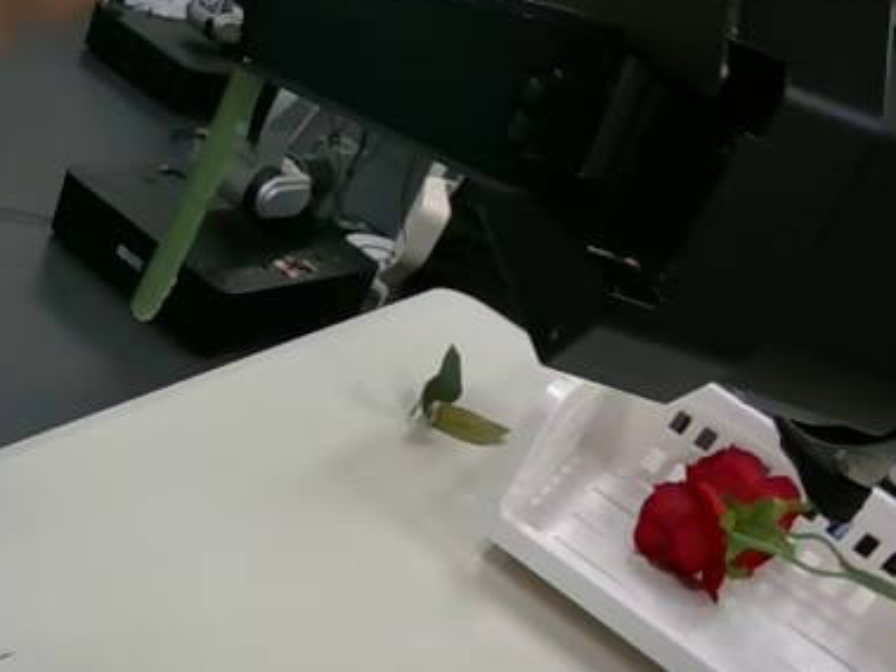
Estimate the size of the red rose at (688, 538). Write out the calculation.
Real size ≈ 7.0 cm
Edge pixels: (670, 571), (716, 491)
Apparent size = sqrt((716 - 670)^2 + (571 - 491)^2) = 92 px
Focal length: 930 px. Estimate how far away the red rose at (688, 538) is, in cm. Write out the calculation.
Depth = focal length * real size / apparent size = 930 * 7.0 / 92 = 70.8 cm
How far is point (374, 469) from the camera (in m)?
0.676
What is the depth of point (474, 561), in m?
0.634
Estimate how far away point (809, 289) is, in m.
0.165
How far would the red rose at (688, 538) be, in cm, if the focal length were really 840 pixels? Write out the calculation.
Depth = focal length * real size / apparent size = 840 * 7.0 / 92 = 63.9 cm
